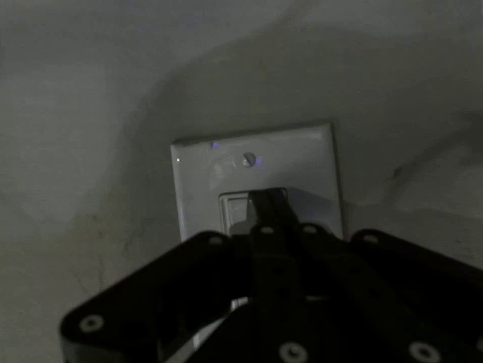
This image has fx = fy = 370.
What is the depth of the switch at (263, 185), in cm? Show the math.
Real span ≈ 8.1 cm
Edges: (175, 193), (339, 179)
Span in pixels = √((339 - 175)² + (193 - 179)²) = 165 px
Distance = focal length × real span / span in pixels = 370 × 8.1 / 165 = 18.2 cm
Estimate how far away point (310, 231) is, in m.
0.130
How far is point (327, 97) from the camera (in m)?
0.178
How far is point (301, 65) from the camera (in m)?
0.181
